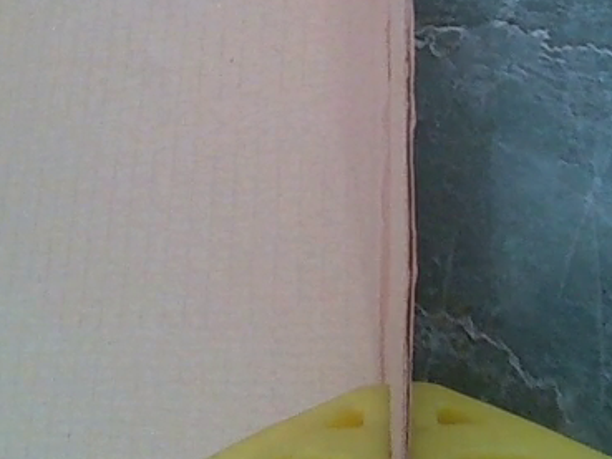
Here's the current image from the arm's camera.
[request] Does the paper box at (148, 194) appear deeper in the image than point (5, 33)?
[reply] No.
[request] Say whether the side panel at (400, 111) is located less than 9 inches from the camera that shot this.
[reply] Yes.
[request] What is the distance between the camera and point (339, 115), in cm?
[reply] 11.4 centimetres.
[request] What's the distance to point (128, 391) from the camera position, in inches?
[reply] 4.7 inches.
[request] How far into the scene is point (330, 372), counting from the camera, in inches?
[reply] 4.2 inches.
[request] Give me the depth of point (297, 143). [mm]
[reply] 116 millimetres.
